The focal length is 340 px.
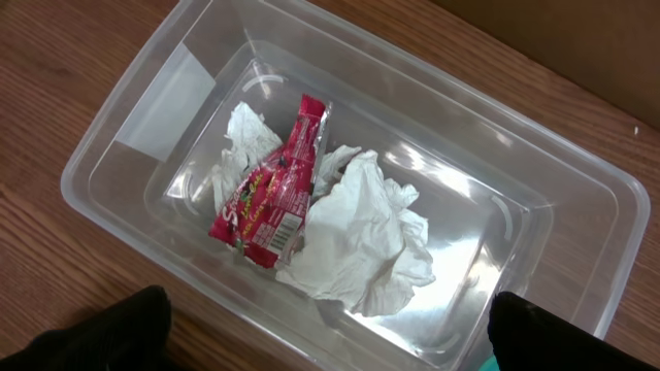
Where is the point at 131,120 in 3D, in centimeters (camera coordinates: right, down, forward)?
(-13.2, -4.4, 22.1)

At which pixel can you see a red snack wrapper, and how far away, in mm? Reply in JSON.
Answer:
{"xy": [270, 191], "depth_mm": 267}

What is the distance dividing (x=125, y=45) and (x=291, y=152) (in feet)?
0.696

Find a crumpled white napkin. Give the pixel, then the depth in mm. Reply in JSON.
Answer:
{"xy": [360, 237], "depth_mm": 265}

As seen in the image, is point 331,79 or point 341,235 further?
point 331,79

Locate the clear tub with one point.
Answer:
(495, 186)

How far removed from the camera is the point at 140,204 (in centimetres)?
28.0

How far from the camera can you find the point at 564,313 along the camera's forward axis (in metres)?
0.207

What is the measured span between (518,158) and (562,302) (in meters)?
0.100

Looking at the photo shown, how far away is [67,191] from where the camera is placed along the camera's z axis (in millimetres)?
195

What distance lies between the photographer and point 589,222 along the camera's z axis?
226 mm

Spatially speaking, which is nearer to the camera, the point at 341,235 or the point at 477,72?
the point at 341,235

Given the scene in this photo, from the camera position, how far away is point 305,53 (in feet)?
0.877

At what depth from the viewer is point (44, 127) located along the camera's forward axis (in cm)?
31.2

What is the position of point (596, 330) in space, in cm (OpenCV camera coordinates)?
(14.9, 8.1, 18.5)

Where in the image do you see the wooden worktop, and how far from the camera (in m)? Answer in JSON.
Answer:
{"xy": [52, 62], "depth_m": 0.322}

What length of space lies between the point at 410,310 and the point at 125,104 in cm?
26.3

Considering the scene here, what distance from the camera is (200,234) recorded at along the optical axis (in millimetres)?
293

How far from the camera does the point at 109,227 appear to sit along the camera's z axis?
194 mm

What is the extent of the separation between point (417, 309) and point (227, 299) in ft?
0.539

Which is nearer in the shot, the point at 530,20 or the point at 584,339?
the point at 584,339
